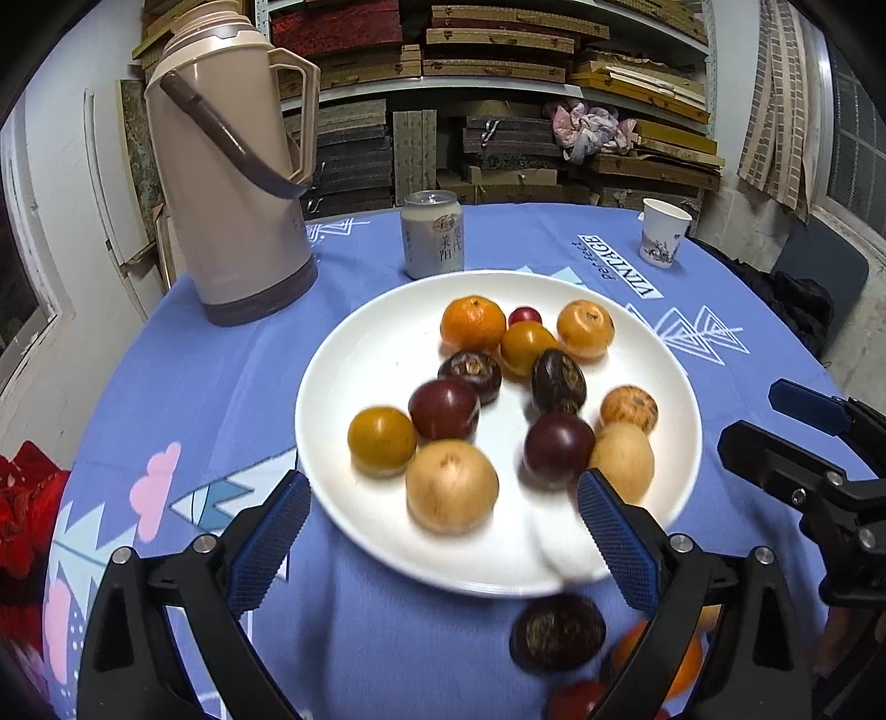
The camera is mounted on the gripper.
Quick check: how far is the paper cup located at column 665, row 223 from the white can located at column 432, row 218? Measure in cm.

30.6 cm

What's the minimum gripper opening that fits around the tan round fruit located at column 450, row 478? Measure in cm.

4.3 cm

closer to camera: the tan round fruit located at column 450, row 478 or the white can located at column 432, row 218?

the tan round fruit

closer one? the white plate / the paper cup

the white plate

